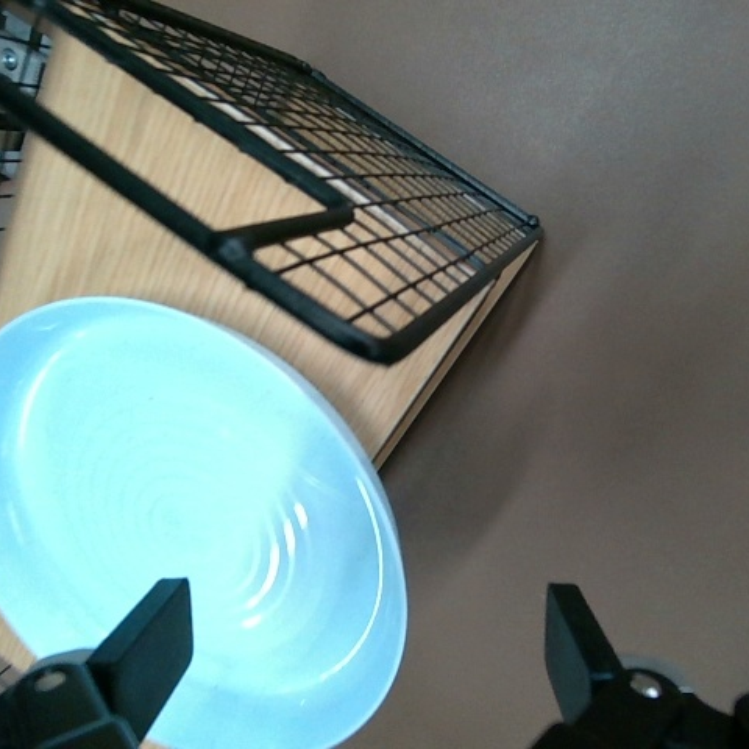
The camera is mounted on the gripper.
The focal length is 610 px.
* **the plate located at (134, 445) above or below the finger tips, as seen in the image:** above
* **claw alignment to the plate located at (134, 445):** left by 9 cm; up by 3 cm
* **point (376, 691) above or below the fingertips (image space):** below
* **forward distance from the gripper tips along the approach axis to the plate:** 6 cm
